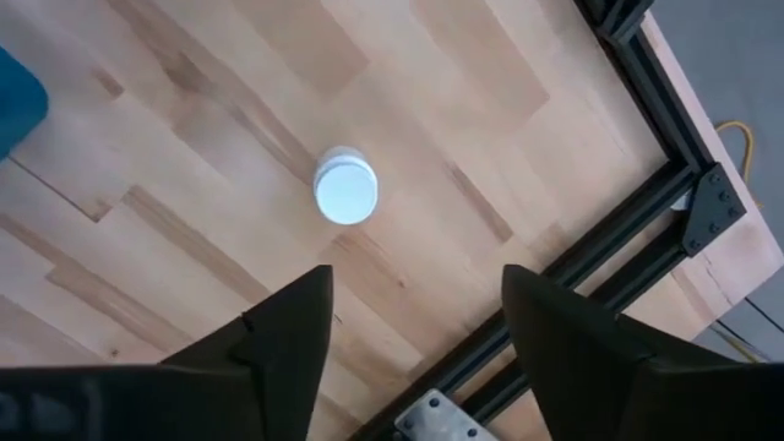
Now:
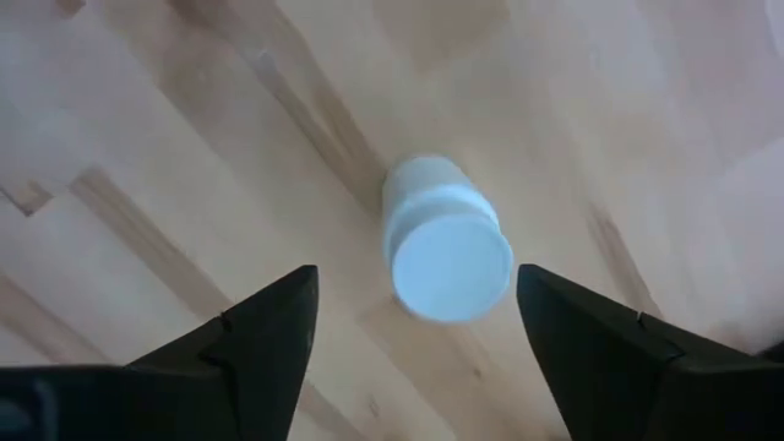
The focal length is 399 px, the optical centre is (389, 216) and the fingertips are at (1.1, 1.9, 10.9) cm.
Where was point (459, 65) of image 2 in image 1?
[347, 92]
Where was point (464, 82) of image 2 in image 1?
[352, 101]
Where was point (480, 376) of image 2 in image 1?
[404, 287]
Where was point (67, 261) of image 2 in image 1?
[122, 249]
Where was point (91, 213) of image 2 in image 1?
[136, 215]
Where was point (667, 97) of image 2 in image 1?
[470, 92]
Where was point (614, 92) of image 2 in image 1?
[439, 94]
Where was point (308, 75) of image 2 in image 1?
[259, 110]
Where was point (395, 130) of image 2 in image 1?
[316, 135]
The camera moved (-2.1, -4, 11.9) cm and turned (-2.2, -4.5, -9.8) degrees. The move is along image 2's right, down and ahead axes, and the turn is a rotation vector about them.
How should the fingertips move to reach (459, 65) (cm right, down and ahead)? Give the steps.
Same point in image 1: (347, 92)
Lens distortion: small
Without the rotation = (347, 92) rotated by (2.2, 4.5, 9.8) degrees = (401, 73)
Disparity in x = 401 − 459 = -58 px
Pixels from centre = 401 − 389 = 12 px
Depth = (focal length × move right − pixels from centre × move ahead) ÷ disparity = (399 × (-2.1) − 12 × 11.9) ÷ (-58) = (-837.9 − 142.8) ÷ (-58) = -980.7 ÷ (-58) = 16.9 cm
Right of the camera = (x − centre x) × depth ÷ focal length = (459 − 389) × 16.9 ÷ 399 = 3.0 cm
Down from the camera = (y − centre y) × depth ÷ focal length = (65 − 216) × 16.9 ÷ 399 = -6.4 cm
Offset = (right, down, depth) − fingertips = (3.0, -6.4, 16.9) − (1.1, 1.9, 10.9) = (1.9, -8.3, 6.0) cm
Would the fingertips close on that exact spot? no
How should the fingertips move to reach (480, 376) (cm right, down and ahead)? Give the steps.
Same point in image 1: (404, 287)
Lens distortion: small
Without the rotation = (404, 287) rotated by (2.2, 4.5, 9.8) degrees = (424, 276)
Disparity in y = 276 − 376 = -100 px
Pixels from centre = 276 − 216 = 60 px
Depth = (focal length × move down − pixels from centre × move ahead) ÷ disparity = (399 × (-4) − 60 × 11.9) ÷ (-100) = (-1596 − 714) ÷ (-100) = -2310 ÷ (-100) = 23.1 cm
Right of the camera = (x − centre x) × depth ÷ focal length = (480 − 389) × 23.1 ÷ 399 = 5.3 cm
Down from the camera = (y − centre y) × depth ÷ focal length = (376 − 216) × 23.1 ÷ 399 = 9.3 cm
Offset = (right, down, depth) − fingertips = (5.3, 9.3, 23.1) − (1.1, 1.9, 10.9) = (4.2, 7.4, 12.2) cm
Would the fingertips close on that exact spot? no
